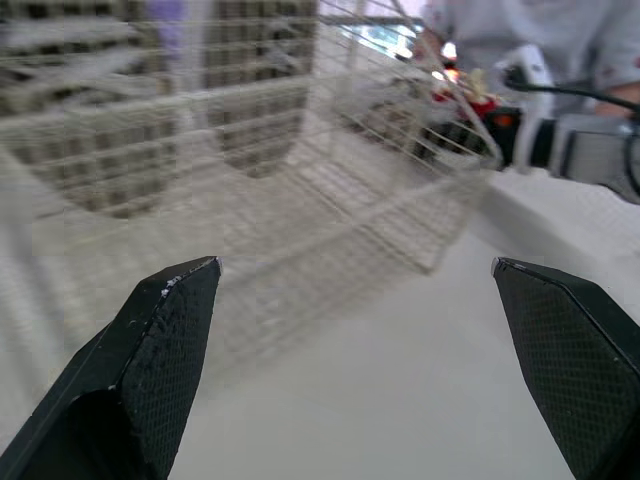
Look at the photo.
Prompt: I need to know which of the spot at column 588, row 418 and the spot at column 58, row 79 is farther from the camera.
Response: spot at column 58, row 79

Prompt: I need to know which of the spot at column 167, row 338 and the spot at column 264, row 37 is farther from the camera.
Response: spot at column 264, row 37

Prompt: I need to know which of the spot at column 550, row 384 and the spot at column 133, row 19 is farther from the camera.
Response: spot at column 133, row 19

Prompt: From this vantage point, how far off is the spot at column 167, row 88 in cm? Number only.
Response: 22.9

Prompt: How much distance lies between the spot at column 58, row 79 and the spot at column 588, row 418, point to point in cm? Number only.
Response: 23.6

